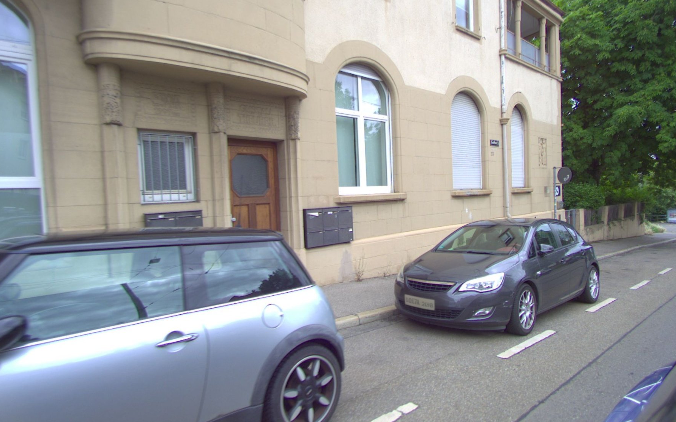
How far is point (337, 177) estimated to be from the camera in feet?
26.0

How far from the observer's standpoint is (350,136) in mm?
8228

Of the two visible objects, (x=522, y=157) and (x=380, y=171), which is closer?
(x=380, y=171)

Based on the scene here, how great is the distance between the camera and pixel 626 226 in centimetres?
2072

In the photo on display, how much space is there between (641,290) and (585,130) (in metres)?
12.1

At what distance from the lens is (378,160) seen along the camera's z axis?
28.9ft

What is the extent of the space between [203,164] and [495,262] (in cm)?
427

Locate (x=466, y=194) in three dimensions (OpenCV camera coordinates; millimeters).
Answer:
(3518, -439, 10343)

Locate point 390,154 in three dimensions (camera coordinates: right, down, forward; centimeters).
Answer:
(120, -125, 867)

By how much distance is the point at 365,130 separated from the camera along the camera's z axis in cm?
846

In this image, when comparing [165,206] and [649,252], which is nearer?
[165,206]

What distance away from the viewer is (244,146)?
20.7 feet

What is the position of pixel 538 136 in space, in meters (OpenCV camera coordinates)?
(7.11, -2.54, 13.46)

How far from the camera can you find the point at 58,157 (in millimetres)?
4404

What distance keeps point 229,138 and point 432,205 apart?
5.30 m

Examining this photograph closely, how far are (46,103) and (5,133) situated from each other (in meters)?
0.65

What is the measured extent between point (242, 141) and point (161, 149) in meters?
1.33

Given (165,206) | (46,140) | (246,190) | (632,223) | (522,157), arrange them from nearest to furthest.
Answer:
(46,140)
(165,206)
(246,190)
(522,157)
(632,223)

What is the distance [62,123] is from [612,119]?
64.2 ft

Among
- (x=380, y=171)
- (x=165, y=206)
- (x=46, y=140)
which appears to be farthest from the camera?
(x=380, y=171)

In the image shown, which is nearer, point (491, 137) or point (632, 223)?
point (491, 137)

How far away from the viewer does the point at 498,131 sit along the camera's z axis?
1157cm

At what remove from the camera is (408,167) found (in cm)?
873
